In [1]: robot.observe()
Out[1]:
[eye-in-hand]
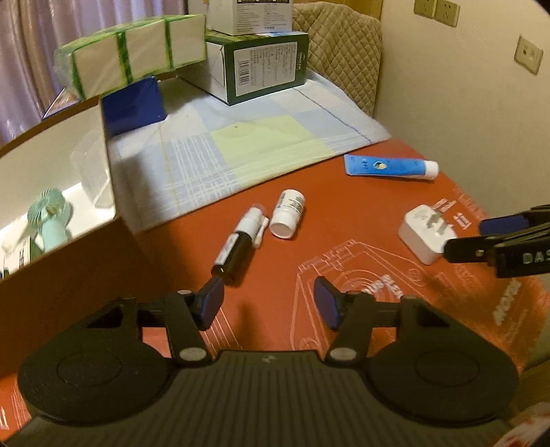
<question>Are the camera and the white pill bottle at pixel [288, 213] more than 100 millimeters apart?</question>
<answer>yes</answer>
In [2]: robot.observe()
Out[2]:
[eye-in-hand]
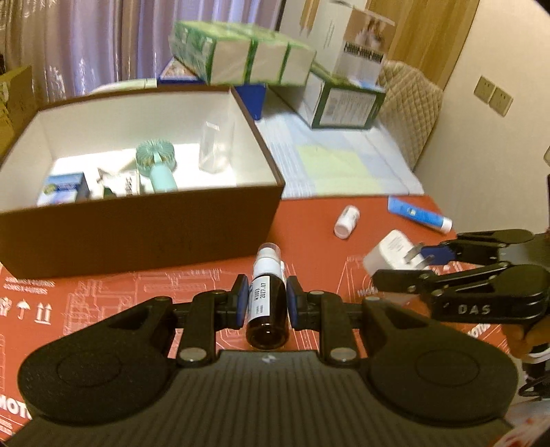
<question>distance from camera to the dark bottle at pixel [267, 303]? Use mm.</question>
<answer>Approximately 116 millimeters.</answer>
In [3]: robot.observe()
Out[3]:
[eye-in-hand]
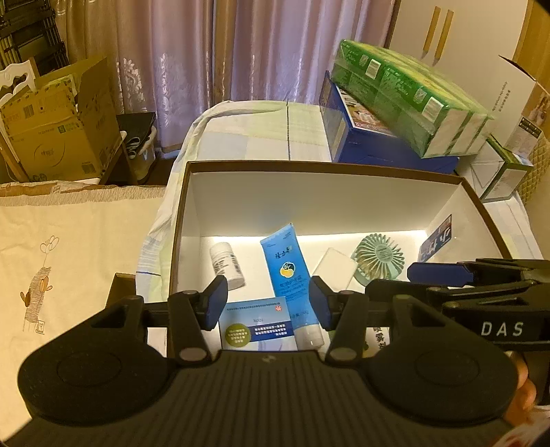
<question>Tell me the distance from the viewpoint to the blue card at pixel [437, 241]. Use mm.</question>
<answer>286 millimeters, roughly.</answer>
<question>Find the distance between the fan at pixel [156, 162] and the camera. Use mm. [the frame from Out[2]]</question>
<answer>It's 346 millimeters away.</answer>
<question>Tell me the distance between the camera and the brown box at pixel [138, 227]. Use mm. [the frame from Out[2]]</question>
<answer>I'd estimate 212 millimeters.</answer>
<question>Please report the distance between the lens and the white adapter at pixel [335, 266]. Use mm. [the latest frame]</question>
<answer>Roughly 275 millimeters from the viewpoint.</answer>
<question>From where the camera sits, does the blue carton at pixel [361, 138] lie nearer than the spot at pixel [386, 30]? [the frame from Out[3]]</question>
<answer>yes</answer>
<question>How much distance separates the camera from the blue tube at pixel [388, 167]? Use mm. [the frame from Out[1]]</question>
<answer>329 millimeters or so.</answer>
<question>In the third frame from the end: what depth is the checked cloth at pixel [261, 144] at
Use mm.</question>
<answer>Its depth is about 362 millimeters.</answer>
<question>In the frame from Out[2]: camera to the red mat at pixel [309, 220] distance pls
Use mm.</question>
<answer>Approximately 379 millimeters.</answer>
